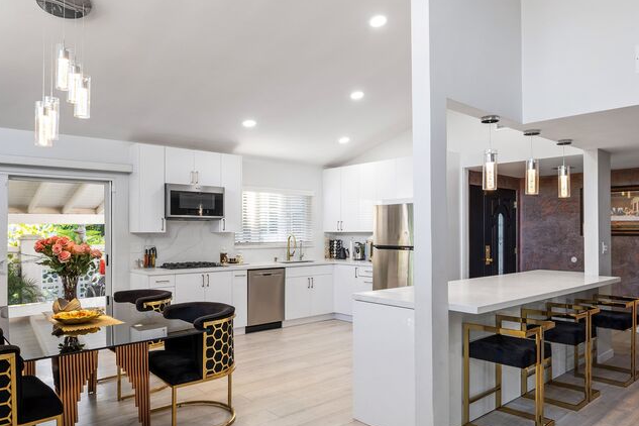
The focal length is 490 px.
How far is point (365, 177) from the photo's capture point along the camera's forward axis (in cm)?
691

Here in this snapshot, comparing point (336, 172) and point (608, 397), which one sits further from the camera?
point (336, 172)

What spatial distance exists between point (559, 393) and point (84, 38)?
15.2 feet

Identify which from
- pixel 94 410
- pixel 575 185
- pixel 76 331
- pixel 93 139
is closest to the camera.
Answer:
pixel 76 331

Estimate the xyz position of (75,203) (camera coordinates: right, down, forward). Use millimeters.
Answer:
(-2695, -97, 5612)

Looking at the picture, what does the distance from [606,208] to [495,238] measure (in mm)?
1657

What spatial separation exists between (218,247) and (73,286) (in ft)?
10.8

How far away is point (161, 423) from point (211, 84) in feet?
10.3

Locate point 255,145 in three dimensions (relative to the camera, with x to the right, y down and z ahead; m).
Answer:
(-0.83, -0.88, 6.62)

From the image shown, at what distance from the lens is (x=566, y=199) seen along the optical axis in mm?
6633

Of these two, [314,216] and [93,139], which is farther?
[314,216]

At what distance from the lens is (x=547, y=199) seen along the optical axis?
265 inches

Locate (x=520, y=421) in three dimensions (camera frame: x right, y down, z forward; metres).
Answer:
(1.36, 1.41, 3.21)

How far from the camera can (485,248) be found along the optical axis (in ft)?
20.6

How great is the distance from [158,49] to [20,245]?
2.57 meters

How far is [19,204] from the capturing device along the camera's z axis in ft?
17.0

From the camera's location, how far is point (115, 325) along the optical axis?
10.2 feet

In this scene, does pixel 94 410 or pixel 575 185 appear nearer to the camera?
pixel 94 410

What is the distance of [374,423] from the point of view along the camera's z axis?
3149mm

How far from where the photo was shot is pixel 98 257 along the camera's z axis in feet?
18.2

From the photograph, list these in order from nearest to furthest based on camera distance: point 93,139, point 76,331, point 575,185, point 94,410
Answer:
point 76,331 → point 94,410 → point 93,139 → point 575,185

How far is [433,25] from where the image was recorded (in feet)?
9.38

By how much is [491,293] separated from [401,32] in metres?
2.53
